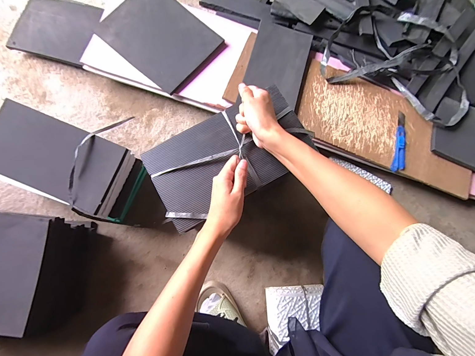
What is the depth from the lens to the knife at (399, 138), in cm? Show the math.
Edge pixels: (404, 114), (395, 172)
Real size parallel to the image plane ≈ 15.6 cm
Size in the image = √((404 − 395)² + (172 − 114)²) = 59 px
Focal length ≈ 230 px
Depth = focal length × real size / size in the image = 230 × 15.6 / 59 = 60.8 cm
